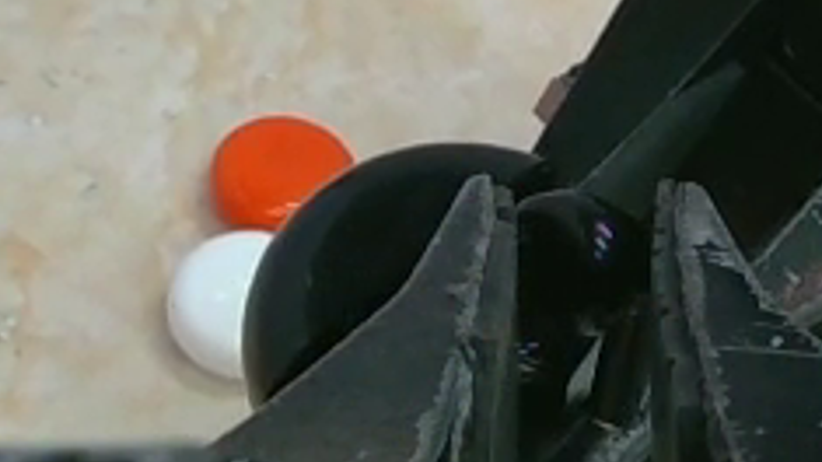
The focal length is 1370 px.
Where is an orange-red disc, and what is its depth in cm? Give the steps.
Location: (274, 162)
Opposite edges: (218, 212), (316, 126)
Size in pixels = sqrt((316 - 218)^2 + (212 - 126)^2) = 130 px
Real size ≈ 4.3 cm
Depth = focal length * real size / size in pixels = 1370 * 4.3 / 130 = 45.3 cm
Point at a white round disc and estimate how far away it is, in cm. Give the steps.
Location: (211, 278)
Opposite edges: (199, 366), (225, 236)
Size in pixels = sqrt((225 - 199)^2 + (366 - 236)^2) = 133 px
Real size ≈ 4.0 cm
Depth = focal length * real size / size in pixels = 1370 * 4.0 / 133 = 41.2 cm
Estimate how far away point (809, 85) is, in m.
0.210
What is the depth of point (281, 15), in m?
0.532
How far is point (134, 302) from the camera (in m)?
0.421
